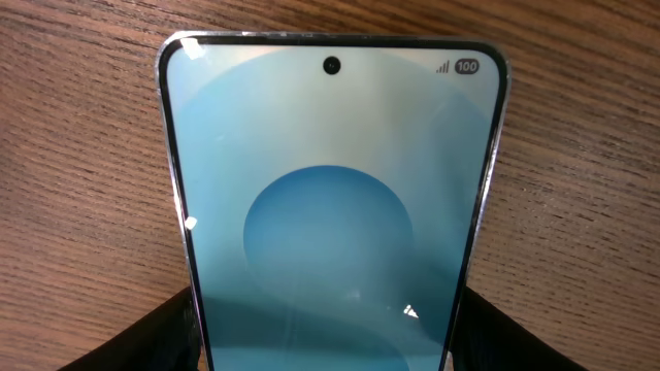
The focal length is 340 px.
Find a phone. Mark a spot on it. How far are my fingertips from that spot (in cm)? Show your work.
Where the fingertips would meet: at (327, 304), depth ≈ 9.5 cm
Phone: at (333, 128), depth ≈ 6.7 cm
Ahead = object depth - fingertip depth = 6.7 - 9.5 = -2.8 cm
Right of the fingertips ≈ 0.2 cm
Down from the fingertips ≈ -4.5 cm
Total distance = √(ahead² + right² + down²) = √((-2.8)² + 0.2² + (-4.5)²) = 5.3 cm
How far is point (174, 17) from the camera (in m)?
0.069
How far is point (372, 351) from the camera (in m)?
0.087
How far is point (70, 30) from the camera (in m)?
0.070
